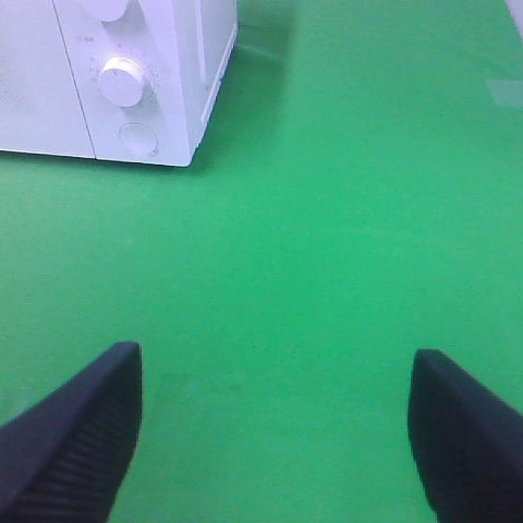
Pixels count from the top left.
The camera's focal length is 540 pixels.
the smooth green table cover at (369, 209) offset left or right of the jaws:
right: 4 in
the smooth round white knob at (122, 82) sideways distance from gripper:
left: 5 in
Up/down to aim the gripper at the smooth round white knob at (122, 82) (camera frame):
up
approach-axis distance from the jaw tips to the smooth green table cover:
15 in
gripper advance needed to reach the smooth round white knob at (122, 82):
14 in
